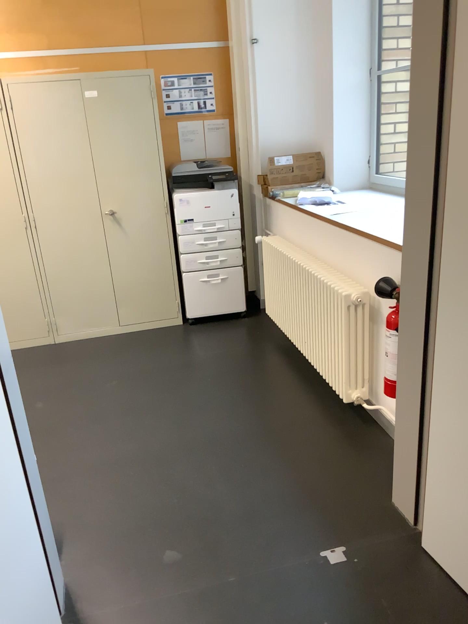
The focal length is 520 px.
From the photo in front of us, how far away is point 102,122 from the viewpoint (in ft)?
11.9

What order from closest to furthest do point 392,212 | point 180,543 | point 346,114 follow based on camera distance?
1. point 180,543
2. point 392,212
3. point 346,114

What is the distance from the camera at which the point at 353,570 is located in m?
1.80

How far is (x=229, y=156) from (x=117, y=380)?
213cm

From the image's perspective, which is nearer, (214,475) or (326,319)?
(214,475)

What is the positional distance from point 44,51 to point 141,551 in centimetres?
355

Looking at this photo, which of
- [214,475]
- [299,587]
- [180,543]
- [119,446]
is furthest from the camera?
[119,446]

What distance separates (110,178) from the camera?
3.75 m

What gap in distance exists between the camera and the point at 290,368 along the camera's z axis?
331 centimetres

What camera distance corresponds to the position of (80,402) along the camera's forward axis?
3.09 m

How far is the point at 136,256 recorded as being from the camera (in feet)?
13.0

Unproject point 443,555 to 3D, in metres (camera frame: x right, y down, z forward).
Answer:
(0.71, 0.84, 1.75)

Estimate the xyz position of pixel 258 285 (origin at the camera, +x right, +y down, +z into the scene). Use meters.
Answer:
(0.21, -0.17, 4.30)

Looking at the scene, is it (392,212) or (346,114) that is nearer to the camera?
(392,212)

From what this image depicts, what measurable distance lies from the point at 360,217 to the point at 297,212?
1.71 ft

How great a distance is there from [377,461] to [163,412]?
3.95 feet

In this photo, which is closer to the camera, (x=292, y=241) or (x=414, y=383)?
(x=414, y=383)

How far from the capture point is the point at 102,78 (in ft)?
11.6

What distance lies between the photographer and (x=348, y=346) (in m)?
2.59

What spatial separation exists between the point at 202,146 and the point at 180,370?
1.98 meters

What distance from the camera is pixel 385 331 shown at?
7.39 feet

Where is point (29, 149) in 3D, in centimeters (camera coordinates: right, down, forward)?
(-140, -108, 356)

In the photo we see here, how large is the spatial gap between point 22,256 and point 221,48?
2250 millimetres
